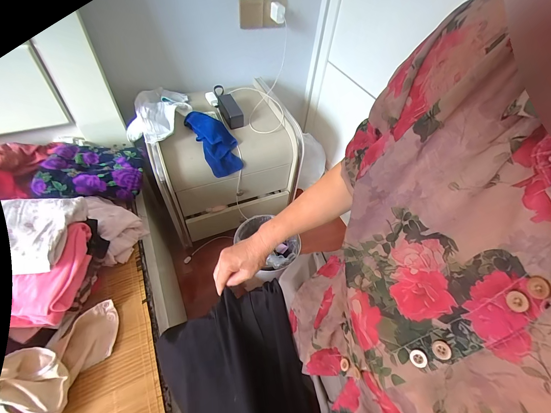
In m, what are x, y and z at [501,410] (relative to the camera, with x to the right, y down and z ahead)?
(0.150, 0.136, 0.168)

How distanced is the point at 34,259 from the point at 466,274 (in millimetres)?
594

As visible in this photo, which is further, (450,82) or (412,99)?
(412,99)

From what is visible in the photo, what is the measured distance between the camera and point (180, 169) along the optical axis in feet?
2.509

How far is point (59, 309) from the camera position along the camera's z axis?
0.432m

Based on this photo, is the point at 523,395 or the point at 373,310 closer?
the point at 523,395

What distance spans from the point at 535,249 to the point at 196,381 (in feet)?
1.415

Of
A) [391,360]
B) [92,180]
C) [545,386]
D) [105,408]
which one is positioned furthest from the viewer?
[92,180]

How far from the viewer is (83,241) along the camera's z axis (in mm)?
484

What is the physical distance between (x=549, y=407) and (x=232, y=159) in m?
0.750

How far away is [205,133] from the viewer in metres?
0.772

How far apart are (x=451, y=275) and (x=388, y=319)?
0.064m

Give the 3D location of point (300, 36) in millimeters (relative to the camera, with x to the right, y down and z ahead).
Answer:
(100, -681, 1012)

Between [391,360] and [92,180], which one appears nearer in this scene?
[391,360]

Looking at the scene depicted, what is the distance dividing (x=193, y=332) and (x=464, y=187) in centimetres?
41.8

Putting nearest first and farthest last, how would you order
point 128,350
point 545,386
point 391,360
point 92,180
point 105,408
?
point 545,386, point 391,360, point 105,408, point 128,350, point 92,180

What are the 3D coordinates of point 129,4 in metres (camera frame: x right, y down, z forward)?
(-0.415, -0.574, 0.716)

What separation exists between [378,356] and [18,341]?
58.3cm

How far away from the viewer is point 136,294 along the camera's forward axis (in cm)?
54.1

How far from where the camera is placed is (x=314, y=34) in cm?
106.6

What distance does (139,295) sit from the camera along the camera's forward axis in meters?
0.540

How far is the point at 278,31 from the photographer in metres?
1.106

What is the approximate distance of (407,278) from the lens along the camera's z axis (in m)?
0.211
